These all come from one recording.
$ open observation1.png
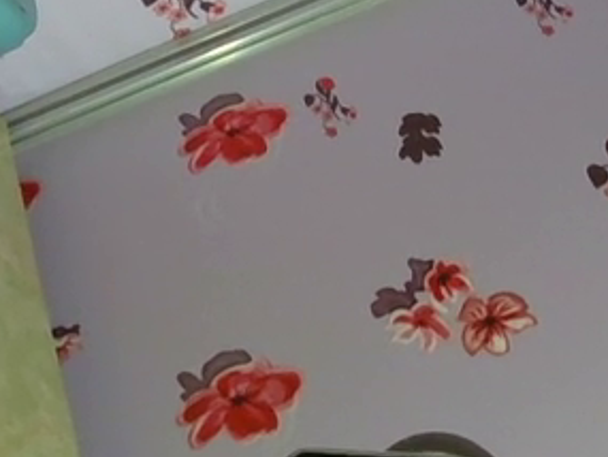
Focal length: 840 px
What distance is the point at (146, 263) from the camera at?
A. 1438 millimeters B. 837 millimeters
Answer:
B
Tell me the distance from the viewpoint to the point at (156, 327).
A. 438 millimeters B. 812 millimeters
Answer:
B
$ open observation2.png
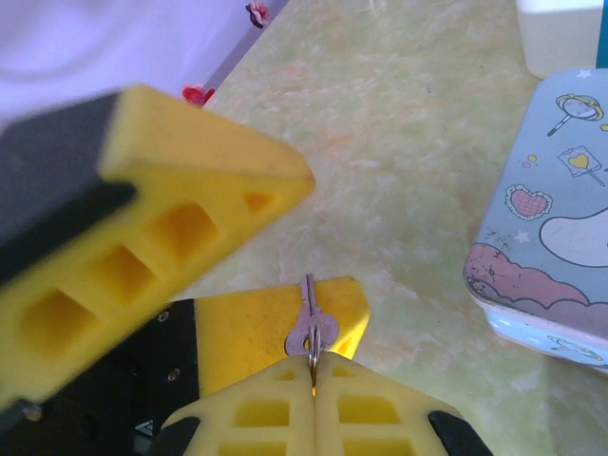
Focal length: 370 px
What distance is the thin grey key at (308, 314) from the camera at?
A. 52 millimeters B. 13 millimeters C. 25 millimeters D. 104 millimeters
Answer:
D
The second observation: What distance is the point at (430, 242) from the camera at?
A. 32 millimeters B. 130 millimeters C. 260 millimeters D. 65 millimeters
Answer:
C
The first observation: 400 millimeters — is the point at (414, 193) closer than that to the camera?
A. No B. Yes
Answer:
A
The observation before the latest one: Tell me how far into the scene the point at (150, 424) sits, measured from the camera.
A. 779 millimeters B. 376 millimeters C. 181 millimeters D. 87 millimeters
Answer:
A
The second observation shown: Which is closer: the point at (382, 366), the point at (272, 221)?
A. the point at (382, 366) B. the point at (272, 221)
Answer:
B
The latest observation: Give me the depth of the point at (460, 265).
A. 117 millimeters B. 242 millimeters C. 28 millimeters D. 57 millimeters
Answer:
B
